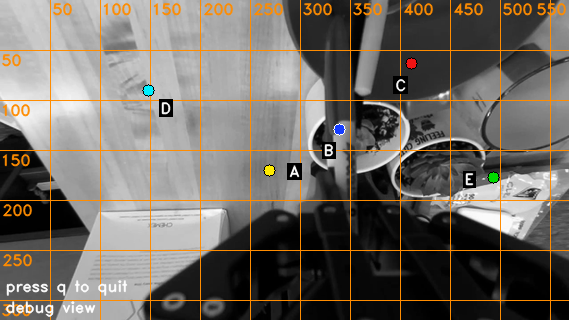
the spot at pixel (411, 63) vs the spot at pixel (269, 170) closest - the spot at pixel (411, 63)
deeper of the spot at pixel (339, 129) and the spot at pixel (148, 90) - the spot at pixel (148, 90)
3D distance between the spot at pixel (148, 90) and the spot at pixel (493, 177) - 36.4 centimetres
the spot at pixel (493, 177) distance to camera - 35.9 centimetres
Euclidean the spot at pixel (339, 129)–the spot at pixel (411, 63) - 10.6 centimetres
